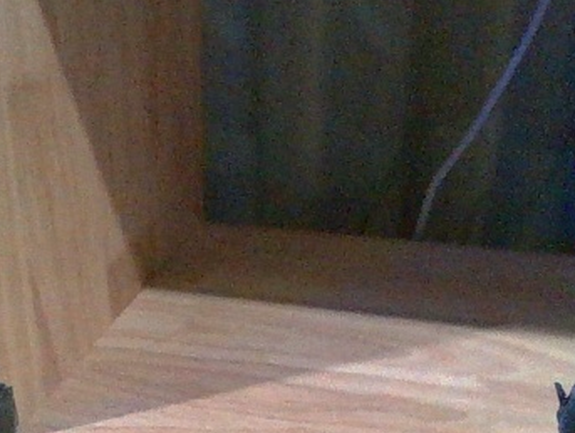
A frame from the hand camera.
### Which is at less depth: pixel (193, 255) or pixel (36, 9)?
pixel (36, 9)

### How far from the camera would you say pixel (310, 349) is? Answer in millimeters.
roughly 382 millimetres

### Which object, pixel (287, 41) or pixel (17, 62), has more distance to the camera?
pixel (287, 41)

